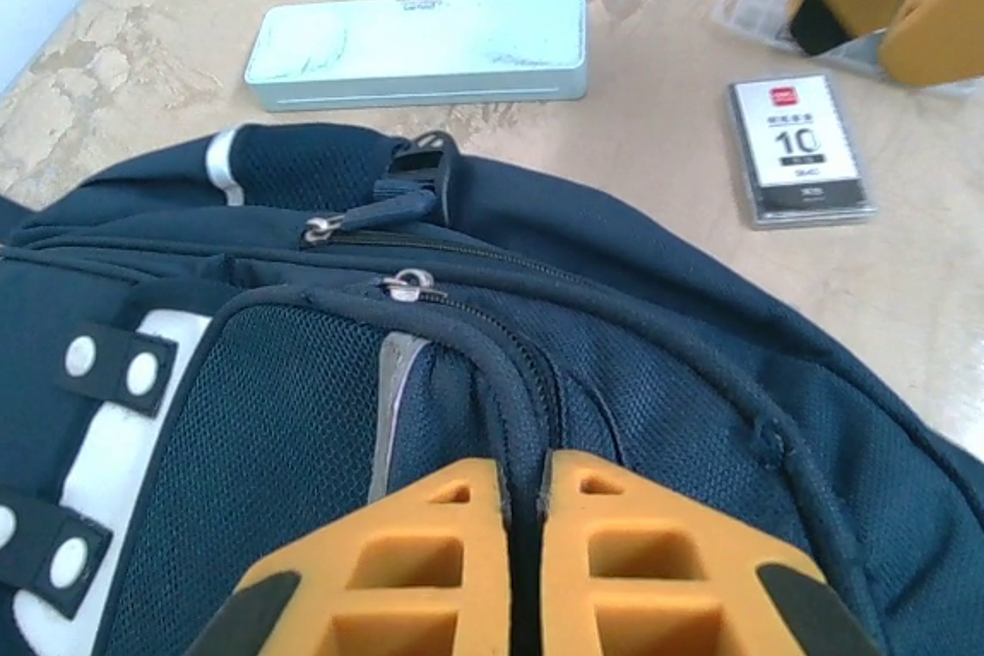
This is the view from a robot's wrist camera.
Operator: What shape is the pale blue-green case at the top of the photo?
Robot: It is a long, flat rectangle with rounded corners.
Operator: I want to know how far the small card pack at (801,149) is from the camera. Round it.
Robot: 33 cm
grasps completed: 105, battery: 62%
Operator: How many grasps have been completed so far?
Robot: 105 grasps have been completed.
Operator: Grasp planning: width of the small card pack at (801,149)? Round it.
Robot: 5 cm
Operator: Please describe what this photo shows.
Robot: A dark blue backpack with zips and mesh panels lies on a beige, worn-looking surface, with yellow-orange gripper fingers over it at the bottom of the view. Behind the backpack are a pale blue-green case and a small clear pack with the number 10 on its label. Part of another yellow and black object shows in the top right corner.
